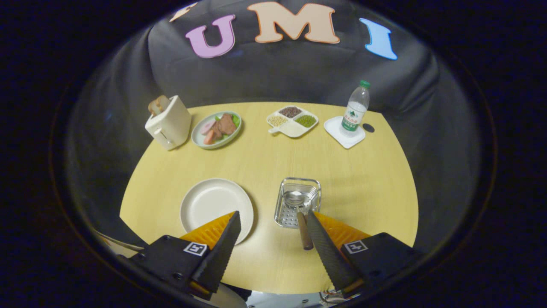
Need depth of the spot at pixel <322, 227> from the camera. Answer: Looking through the camera, the spot at pixel <322, 227> is about 101 millimetres away.
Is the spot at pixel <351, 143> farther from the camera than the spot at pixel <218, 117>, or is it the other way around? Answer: Comparing the spot at pixel <351, 143> with the spot at pixel <218, 117>, the object at greater depth is the spot at pixel <218, 117>.
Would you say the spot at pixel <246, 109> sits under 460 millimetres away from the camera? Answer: nope
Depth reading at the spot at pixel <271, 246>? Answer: The camera sees the spot at pixel <271, 246> at a depth of 266 millimetres.
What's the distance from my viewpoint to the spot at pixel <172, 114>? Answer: In this image, the depth of the spot at pixel <172, 114> is roughly 411 millimetres.
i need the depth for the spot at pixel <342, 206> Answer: The spot at pixel <342, 206> has a depth from the camera of 305 millimetres.
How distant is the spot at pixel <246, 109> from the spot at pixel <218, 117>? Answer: The straight-line distance between the spot at pixel <218, 117> and the spot at pixel <246, 109> is 142 millimetres.
